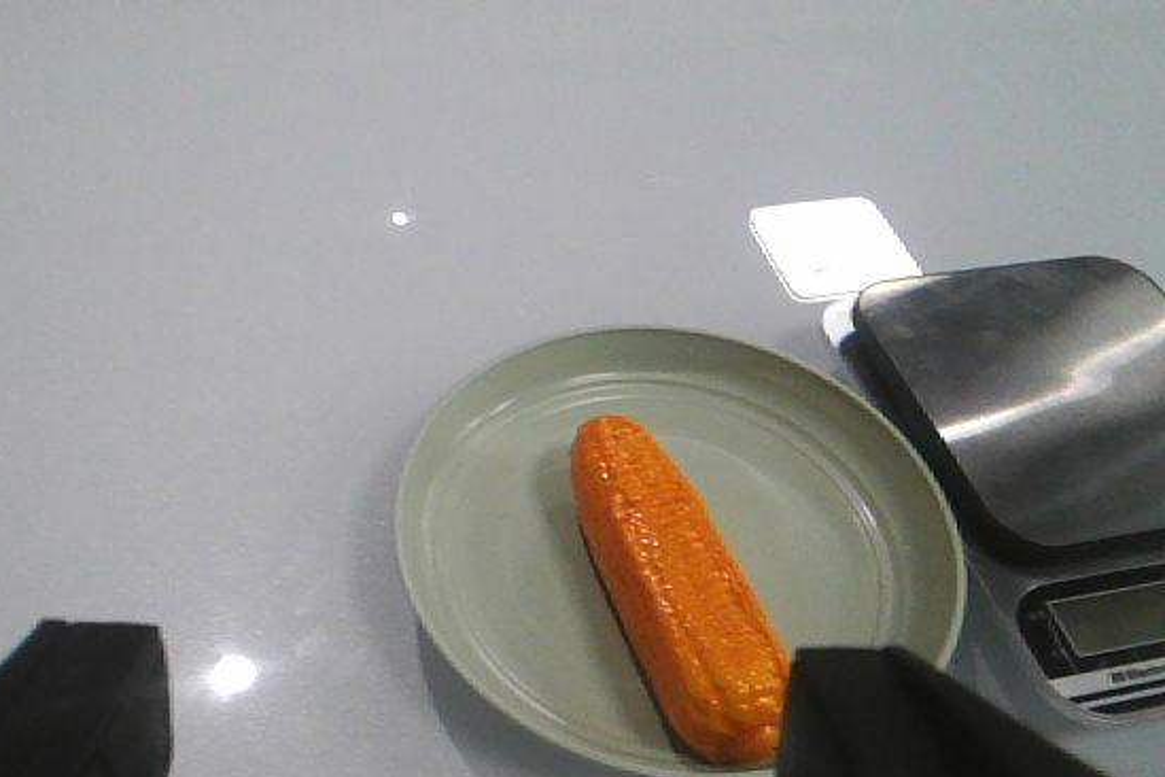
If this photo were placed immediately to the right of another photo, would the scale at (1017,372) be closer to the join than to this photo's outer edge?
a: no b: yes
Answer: a
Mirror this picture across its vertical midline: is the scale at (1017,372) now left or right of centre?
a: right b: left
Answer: b
